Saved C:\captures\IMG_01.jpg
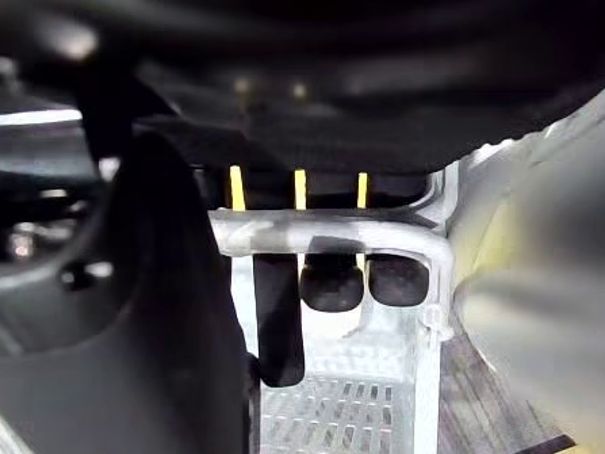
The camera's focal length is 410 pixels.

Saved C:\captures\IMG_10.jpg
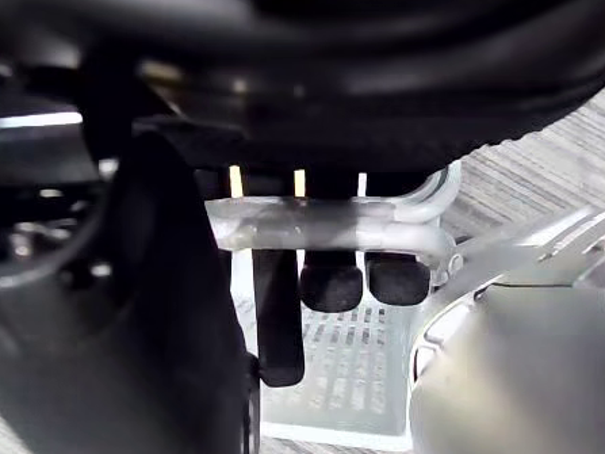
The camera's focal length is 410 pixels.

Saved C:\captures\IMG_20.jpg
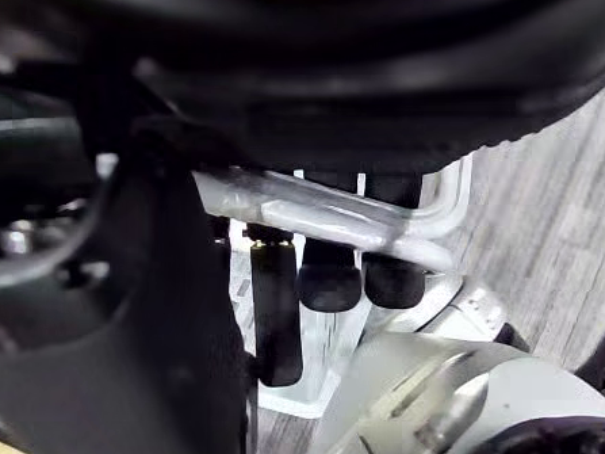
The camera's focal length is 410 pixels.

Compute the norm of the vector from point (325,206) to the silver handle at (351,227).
approximately 0.3in
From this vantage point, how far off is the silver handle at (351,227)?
approximately 3.7in
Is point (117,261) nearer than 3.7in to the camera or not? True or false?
true
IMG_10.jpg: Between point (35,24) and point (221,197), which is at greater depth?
point (221,197)
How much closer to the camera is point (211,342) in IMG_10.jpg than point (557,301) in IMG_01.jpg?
1.2in
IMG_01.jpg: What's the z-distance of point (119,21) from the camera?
approximately 1.7in
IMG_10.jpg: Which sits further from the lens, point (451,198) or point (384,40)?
point (451,198)
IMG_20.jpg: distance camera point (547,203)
approximately 23.2in
